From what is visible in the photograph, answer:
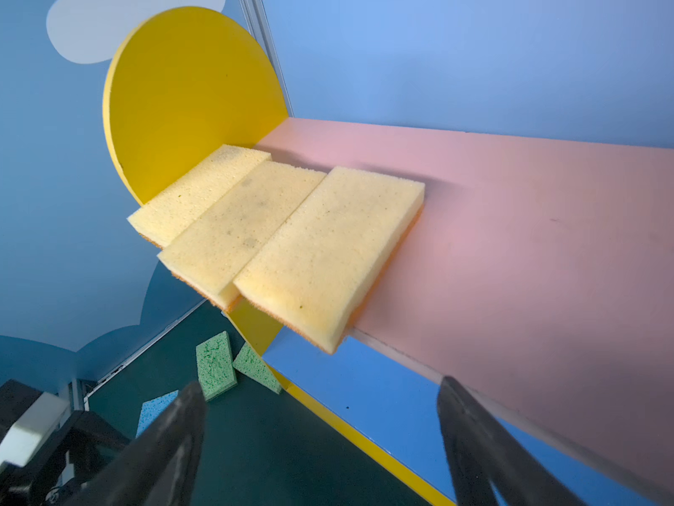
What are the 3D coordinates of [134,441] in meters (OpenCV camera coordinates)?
(-0.050, 0.043, 0.069)

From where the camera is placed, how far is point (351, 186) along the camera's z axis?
20.0 cm

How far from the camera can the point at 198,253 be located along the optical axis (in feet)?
0.60

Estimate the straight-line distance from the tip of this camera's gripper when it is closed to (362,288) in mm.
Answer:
66

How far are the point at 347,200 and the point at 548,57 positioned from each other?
295 mm

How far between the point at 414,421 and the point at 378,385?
5.6cm

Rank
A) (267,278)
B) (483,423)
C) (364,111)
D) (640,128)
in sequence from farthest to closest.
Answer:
(364,111) → (640,128) → (267,278) → (483,423)

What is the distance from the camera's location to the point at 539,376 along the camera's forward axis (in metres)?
0.13

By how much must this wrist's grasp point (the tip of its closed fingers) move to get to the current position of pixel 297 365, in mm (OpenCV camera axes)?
(-52, 109, 330)

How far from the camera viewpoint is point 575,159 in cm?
20.6

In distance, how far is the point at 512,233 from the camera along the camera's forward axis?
0.18 meters

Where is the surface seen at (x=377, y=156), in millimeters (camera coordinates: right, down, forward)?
(36, -83, 257)

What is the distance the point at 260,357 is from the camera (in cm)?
44.3

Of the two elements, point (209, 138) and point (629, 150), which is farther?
point (209, 138)

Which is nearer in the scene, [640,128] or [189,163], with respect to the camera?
[189,163]

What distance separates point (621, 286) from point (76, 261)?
784 mm

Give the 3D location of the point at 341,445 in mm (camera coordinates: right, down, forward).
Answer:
(5, 290, 484)

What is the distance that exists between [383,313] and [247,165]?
17.4 centimetres

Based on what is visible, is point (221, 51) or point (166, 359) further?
point (166, 359)

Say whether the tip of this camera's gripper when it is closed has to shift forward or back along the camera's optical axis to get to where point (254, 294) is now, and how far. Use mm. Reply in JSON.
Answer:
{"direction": "forward", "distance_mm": 61}

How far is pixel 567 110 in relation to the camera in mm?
327

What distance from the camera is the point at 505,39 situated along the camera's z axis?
32.1cm

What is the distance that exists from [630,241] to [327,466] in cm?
47.4

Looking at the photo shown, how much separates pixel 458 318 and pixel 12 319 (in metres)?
0.80

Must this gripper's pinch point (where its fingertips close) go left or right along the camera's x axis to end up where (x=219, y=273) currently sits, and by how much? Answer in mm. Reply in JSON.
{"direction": "left", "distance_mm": 63}

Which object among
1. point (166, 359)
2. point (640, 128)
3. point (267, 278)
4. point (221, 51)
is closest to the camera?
point (267, 278)

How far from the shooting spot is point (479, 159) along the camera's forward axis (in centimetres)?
22.7
